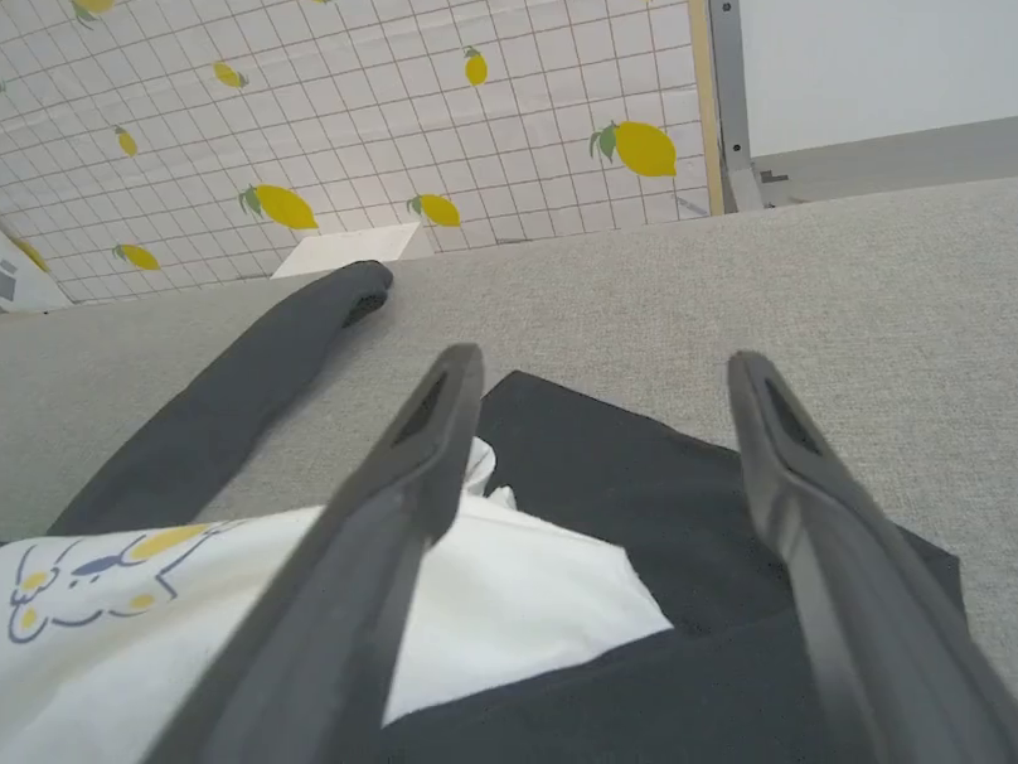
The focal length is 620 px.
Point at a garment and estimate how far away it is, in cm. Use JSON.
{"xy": [169, 469], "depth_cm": 28.0}
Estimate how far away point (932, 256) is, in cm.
32.5
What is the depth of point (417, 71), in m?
0.838
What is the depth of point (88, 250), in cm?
111.0
